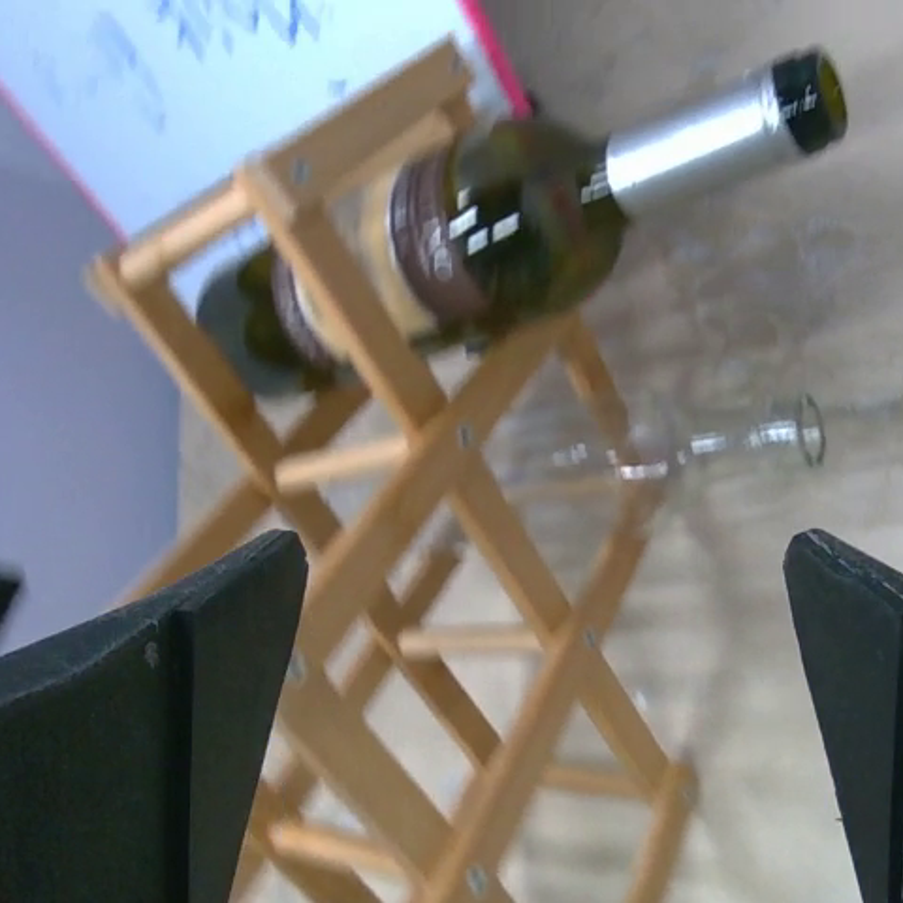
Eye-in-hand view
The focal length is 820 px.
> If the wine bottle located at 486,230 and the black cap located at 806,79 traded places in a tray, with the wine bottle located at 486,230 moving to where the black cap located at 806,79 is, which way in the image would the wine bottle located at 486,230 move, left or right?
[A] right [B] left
[A]
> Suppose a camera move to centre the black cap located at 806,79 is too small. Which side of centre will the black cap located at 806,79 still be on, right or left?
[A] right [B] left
[A]
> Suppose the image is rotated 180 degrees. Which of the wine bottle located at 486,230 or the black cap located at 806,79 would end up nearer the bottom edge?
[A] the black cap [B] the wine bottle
[A]
